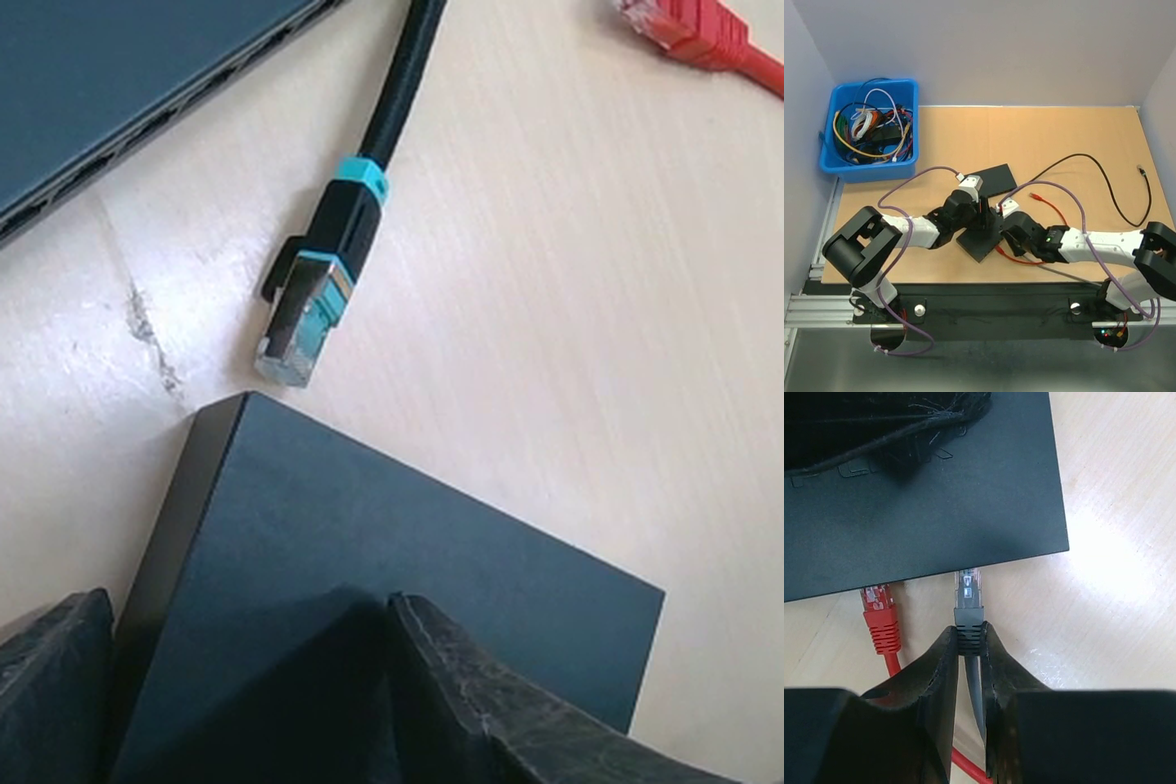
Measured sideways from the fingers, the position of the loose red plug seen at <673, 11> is 96 mm right.
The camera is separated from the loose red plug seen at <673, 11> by 199 mm.
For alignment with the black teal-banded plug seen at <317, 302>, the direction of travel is right.
